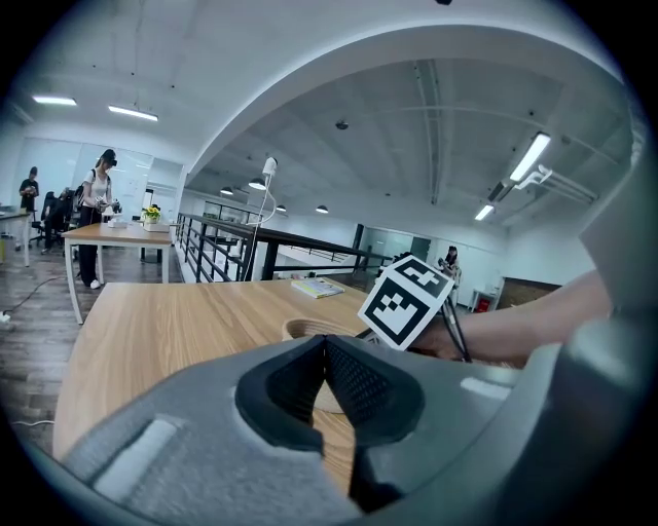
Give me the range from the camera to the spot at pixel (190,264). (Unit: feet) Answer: Roughly 6.5 ft from the viewpoint.
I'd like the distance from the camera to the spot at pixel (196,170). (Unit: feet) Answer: It's roughly 9.1 ft from the lens.
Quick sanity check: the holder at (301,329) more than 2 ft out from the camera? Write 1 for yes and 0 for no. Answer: 0
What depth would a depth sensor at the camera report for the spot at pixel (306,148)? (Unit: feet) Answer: I'd say 11.4 ft.
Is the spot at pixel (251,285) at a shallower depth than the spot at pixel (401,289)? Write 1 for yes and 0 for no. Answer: 0
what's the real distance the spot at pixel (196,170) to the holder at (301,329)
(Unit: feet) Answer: That's roughly 14.9 ft.
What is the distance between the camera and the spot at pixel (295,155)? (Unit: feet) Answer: Maybe 12.6 ft.
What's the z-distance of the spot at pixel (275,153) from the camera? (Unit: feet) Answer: 12.5 ft, roughly.
